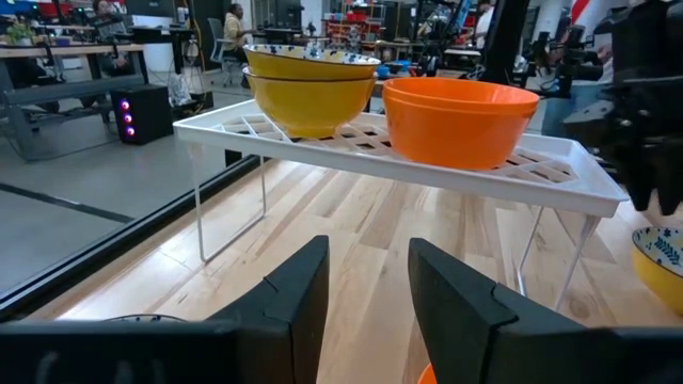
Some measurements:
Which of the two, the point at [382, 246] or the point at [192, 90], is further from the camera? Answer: The point at [192, 90]
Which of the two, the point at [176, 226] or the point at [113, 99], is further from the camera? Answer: The point at [113, 99]
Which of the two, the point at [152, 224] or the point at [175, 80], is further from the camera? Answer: The point at [175, 80]
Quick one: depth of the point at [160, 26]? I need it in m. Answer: About 3.44 m
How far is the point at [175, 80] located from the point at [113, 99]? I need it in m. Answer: About 0.77 m
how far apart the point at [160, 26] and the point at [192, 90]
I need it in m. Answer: About 0.66 m
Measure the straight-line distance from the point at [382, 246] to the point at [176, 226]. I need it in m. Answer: About 0.26 m
